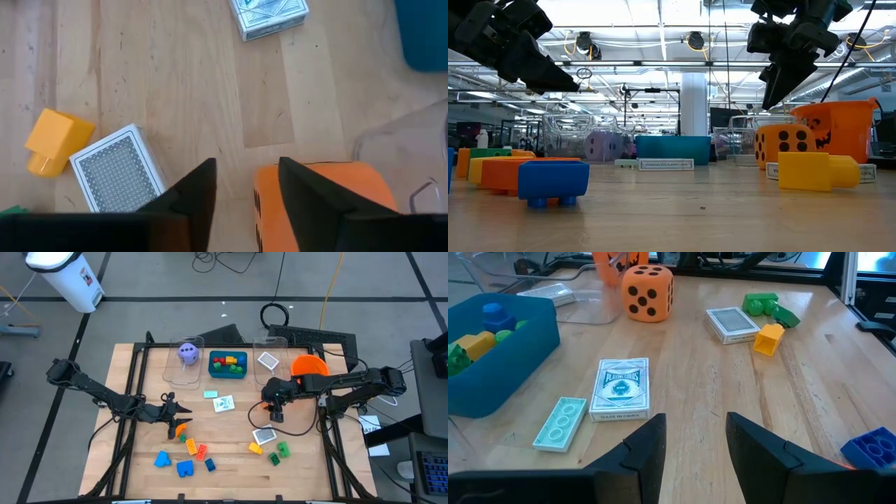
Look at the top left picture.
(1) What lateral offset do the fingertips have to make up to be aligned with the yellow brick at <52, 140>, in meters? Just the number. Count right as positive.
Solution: -0.158
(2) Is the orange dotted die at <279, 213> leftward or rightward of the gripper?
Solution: right
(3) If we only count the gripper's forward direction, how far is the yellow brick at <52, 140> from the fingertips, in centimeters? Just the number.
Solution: 7.8
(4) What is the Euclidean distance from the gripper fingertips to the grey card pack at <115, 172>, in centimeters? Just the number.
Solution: 13.9
